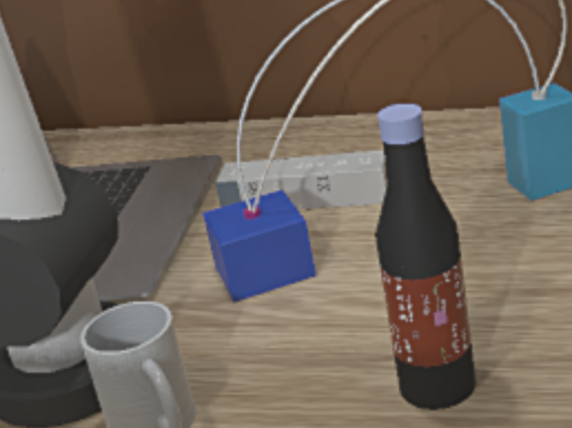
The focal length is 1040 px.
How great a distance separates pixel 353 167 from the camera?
1088 mm

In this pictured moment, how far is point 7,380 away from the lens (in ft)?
2.836

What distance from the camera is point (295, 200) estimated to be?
43.63 inches

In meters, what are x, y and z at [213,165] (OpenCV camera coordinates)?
(-0.084, -0.058, 1.227)

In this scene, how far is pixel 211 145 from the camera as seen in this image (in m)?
1.312

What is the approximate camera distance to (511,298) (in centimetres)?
89.6

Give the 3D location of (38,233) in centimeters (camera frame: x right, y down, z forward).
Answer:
(-18.5, 1.4, 80.0)

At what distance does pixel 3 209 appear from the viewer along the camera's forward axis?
31.41 inches

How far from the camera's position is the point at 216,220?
3.230 feet

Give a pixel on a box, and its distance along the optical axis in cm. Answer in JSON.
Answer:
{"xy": [311, 180], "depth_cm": 109.3}

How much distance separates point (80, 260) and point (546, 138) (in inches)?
18.45

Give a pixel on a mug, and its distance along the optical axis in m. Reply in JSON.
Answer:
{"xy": [138, 375], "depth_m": 0.779}

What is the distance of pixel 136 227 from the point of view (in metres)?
1.119

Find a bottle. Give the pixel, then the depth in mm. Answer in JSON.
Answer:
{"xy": [422, 271], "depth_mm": 730}
